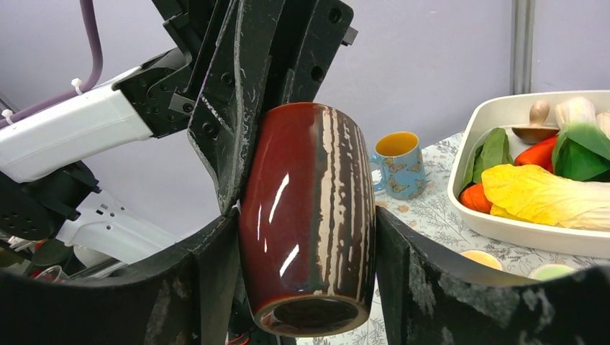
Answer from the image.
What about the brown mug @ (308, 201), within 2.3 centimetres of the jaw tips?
No.

